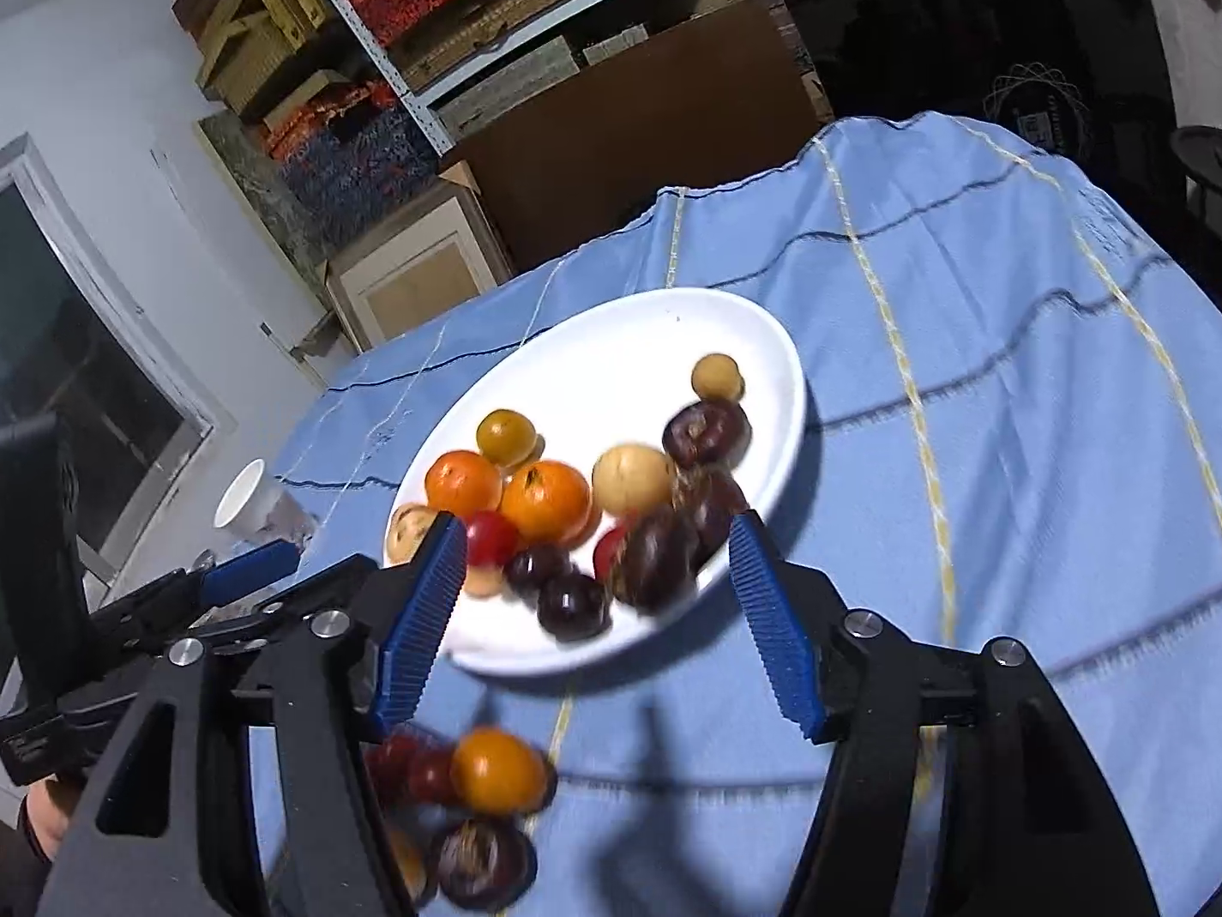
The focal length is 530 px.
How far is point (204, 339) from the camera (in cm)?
118.7
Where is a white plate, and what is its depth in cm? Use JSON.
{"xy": [604, 380], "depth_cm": 35.3}
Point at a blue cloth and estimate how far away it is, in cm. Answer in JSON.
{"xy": [1023, 349], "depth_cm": 18.3}
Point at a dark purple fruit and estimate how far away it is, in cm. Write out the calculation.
Pixel: (708, 431)
Edges: (662, 439), (748, 427)
Apparent size = √((748 - 662)² + (439 - 427)²) = 87 px
Physical size ≈ 4.2 cm
Depth = focal length · physical size / apparent size = 530 · 4.2 / 87 = 25.6 cm
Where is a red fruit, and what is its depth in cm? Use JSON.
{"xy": [494, 539], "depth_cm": 23.1}
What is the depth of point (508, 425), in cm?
31.7
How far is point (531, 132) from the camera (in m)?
1.161
